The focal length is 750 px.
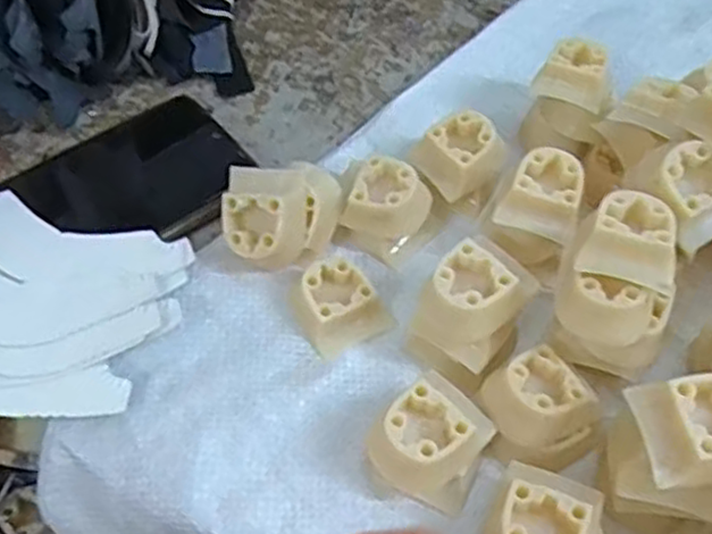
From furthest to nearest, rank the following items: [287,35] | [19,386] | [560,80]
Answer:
1. [287,35]
2. [560,80]
3. [19,386]

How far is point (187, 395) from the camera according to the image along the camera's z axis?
327mm

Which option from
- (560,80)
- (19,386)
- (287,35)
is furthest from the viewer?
(287,35)

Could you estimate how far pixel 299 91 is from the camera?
0.436 meters

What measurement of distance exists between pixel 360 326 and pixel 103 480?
0.125m

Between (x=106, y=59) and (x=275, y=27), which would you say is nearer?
(x=106, y=59)

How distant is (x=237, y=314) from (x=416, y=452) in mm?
112

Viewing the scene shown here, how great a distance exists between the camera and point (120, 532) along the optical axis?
0.316 meters

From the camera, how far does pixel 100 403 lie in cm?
31.9

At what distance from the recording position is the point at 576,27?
45.8 cm

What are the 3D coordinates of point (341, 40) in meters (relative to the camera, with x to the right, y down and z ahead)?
(-0.009, -0.138, 0.460)

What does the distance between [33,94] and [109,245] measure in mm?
105

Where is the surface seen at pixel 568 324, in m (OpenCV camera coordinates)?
(0.085, 0.023, 0.296)

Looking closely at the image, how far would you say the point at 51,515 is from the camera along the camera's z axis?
327mm

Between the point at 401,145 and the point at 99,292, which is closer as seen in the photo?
the point at 99,292

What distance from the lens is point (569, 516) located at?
0.893 feet

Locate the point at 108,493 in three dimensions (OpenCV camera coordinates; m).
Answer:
(-0.101, 0.093, 0.312)

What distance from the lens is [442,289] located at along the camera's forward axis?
310mm

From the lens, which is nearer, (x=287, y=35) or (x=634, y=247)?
(x=634, y=247)

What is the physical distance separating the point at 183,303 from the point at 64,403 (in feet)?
0.211

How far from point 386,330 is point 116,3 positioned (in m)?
0.229

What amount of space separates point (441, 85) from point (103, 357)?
0.236 metres

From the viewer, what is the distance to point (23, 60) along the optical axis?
37.7 centimetres
